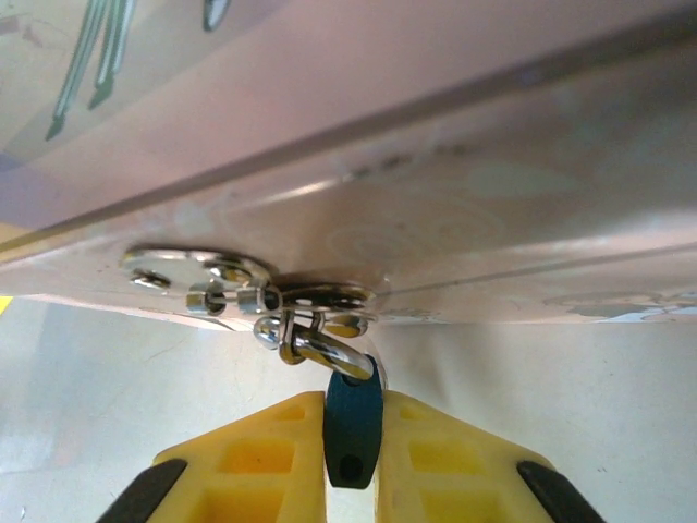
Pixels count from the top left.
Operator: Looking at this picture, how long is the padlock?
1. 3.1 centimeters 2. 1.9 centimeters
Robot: 2
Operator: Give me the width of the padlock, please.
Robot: 1.1 centimeters
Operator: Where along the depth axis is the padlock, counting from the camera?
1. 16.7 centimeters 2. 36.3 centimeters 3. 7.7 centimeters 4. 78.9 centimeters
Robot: 3
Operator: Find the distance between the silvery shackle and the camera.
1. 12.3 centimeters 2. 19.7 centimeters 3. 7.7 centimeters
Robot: 3
